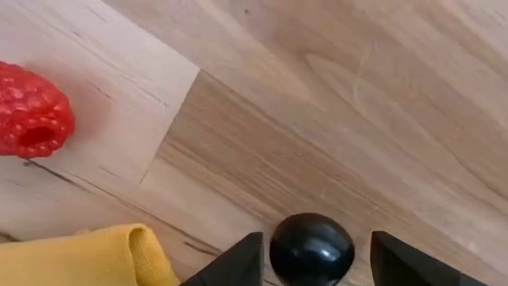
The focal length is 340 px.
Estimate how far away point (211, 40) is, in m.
0.09
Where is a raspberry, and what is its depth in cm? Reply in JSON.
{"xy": [21, 120], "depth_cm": 8.5}
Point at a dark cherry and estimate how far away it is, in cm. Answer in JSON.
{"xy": [312, 249], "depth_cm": 10.4}
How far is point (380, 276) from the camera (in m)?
0.10
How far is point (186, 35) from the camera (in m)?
0.09
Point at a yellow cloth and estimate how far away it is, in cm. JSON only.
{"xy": [98, 274], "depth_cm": 10.4}
